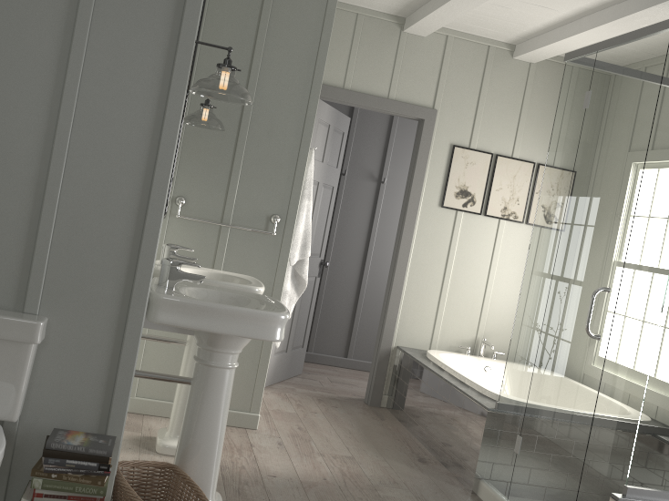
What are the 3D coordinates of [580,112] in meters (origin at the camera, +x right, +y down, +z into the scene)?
(1.20, -0.68, 3.95)

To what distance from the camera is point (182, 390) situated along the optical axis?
397 cm

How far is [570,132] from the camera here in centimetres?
402

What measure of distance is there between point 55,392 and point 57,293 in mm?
336

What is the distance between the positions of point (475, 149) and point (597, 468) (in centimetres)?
305

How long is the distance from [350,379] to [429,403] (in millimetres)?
1708

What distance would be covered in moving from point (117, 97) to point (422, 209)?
3.46 metres

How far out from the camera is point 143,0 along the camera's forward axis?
268 cm

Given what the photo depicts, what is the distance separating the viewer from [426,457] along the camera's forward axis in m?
4.79

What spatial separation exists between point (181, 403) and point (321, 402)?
187cm

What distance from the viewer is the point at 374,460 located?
452cm

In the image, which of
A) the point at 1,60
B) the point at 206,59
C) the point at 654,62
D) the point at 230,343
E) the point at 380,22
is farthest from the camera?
the point at 380,22

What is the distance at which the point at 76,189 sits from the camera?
106 inches

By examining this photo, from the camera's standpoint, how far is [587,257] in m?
3.65

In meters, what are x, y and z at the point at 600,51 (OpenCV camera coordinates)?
(1.27, -0.95, 3.87)

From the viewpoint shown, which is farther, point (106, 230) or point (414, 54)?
point (414, 54)

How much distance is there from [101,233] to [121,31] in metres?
0.68

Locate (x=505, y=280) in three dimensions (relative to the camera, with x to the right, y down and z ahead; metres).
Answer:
(1.27, 0.22, 6.03)

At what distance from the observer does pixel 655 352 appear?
3.07 m

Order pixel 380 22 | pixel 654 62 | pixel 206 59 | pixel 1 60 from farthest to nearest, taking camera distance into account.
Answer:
1. pixel 380 22
2. pixel 206 59
3. pixel 654 62
4. pixel 1 60

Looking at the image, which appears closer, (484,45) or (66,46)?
(66,46)

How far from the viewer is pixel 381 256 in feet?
23.5

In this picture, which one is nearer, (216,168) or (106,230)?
(106,230)
